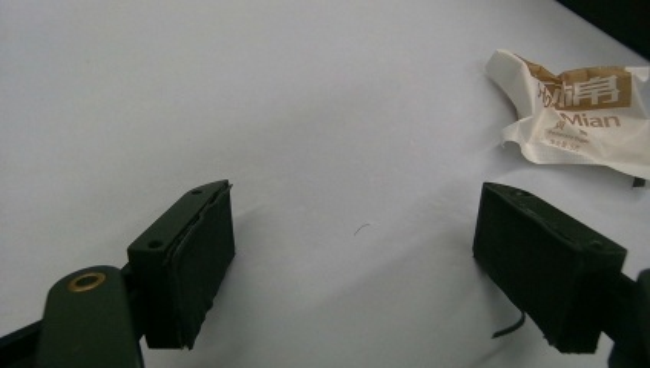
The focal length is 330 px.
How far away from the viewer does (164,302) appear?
62mm

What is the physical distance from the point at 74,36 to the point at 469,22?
7.03 inches

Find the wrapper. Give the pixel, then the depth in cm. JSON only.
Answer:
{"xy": [572, 111], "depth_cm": 11.8}

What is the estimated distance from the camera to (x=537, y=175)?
115mm

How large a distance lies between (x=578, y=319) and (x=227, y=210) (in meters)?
0.08

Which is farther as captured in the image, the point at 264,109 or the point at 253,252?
the point at 264,109

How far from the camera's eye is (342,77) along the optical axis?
136 mm

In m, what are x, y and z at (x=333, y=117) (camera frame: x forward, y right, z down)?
(0.127, 0.003, -0.025)

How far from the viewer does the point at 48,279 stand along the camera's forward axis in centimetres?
9.9

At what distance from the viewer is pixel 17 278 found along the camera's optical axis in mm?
100

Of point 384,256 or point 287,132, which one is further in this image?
point 287,132

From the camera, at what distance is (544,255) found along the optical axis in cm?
6.8

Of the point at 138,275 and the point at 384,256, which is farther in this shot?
the point at 384,256

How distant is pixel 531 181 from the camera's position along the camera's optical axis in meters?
0.11

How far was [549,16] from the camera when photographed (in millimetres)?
154

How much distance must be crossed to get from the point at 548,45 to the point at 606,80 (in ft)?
0.12

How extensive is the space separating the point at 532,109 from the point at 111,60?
168 mm

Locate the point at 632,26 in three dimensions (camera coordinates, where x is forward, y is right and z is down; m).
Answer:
(0.139, 0.128, -0.066)
